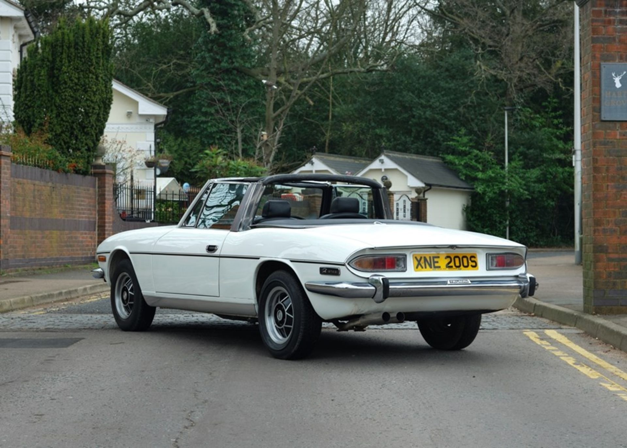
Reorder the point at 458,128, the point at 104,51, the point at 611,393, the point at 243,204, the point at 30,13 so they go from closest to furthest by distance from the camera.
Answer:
the point at 611,393 → the point at 243,204 → the point at 104,51 → the point at 30,13 → the point at 458,128

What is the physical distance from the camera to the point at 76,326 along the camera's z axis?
1071cm

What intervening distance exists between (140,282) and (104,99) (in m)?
15.4

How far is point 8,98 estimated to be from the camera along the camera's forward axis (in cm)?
3128

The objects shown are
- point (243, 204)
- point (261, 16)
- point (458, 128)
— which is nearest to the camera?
point (243, 204)

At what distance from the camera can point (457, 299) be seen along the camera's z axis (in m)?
7.73

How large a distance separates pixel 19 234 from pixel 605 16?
1385cm

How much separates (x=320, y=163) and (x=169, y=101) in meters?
9.15

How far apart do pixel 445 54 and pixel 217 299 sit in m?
48.1

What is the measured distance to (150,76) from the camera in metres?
52.5

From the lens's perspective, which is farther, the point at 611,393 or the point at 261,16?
the point at 261,16

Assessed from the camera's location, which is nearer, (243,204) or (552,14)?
(243,204)

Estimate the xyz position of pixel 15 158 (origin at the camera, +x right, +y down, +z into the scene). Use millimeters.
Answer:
(-6311, -1392, 20797)

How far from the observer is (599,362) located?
327 inches

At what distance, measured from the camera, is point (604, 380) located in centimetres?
739

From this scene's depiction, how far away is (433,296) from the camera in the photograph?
7609 mm

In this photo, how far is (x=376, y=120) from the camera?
5662 centimetres

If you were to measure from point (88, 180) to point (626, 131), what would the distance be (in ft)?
55.3

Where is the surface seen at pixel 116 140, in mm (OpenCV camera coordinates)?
(-8418, -3591, 41969)

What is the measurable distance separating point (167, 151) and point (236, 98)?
441 cm

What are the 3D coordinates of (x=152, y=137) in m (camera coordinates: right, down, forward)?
(-7.23, -3.89, 44.12)

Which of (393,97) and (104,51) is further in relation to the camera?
(393,97)

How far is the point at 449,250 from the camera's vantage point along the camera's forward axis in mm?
7789
